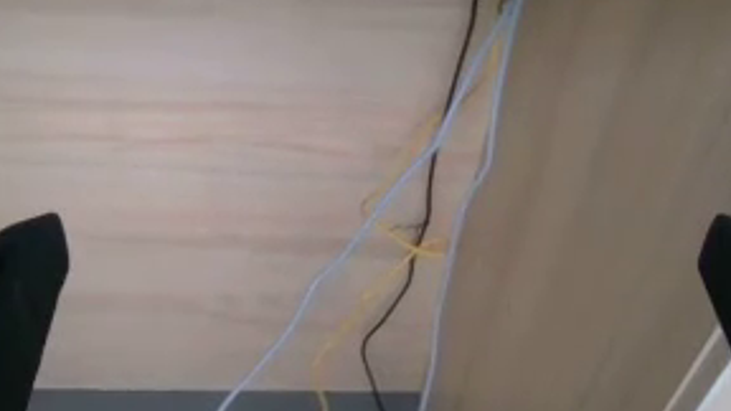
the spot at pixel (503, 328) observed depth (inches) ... 34.6
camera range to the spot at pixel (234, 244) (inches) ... 42.8
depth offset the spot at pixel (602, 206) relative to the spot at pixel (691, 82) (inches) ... 4.9
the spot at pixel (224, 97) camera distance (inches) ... 37.0
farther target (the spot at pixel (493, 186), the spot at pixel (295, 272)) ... spot at pixel (295, 272)
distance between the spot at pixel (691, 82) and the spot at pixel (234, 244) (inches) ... 26.6
